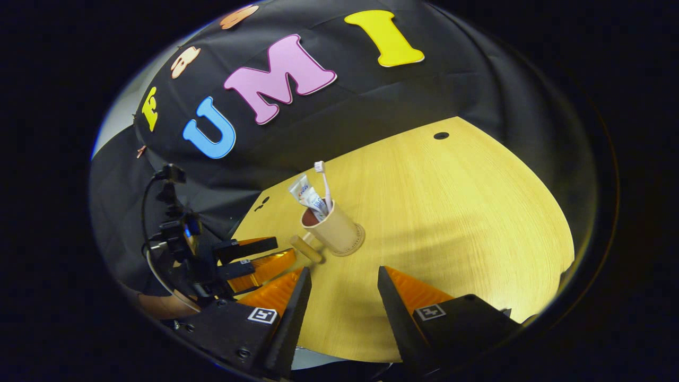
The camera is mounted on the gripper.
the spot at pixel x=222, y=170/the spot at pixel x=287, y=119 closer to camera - the spot at pixel x=287, y=119
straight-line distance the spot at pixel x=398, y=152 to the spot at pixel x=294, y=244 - 425 millimeters
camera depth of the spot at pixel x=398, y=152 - 497 millimeters
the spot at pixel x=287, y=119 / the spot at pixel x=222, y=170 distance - 527 millimeters
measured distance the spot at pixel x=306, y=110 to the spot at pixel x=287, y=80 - 152 millimeters
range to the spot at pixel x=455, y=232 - 222 millimeters
